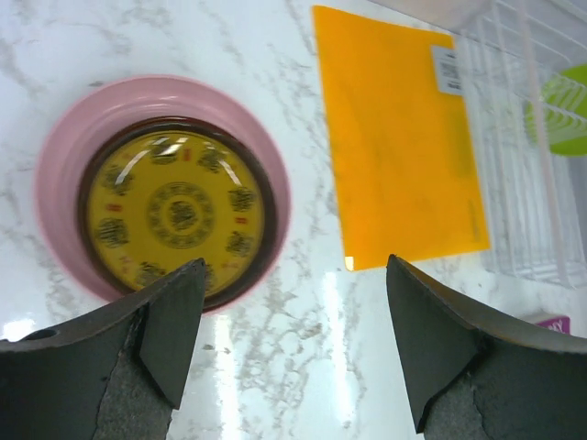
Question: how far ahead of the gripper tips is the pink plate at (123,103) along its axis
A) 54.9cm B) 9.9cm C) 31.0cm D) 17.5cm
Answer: D) 17.5cm

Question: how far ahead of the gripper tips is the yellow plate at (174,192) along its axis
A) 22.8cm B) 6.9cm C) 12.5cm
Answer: C) 12.5cm

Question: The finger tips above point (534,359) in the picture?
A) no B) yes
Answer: B) yes

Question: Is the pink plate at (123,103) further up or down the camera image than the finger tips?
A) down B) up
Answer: B) up

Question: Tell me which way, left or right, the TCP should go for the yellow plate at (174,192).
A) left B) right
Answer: A) left

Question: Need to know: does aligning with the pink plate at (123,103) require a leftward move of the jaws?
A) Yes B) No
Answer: A) Yes

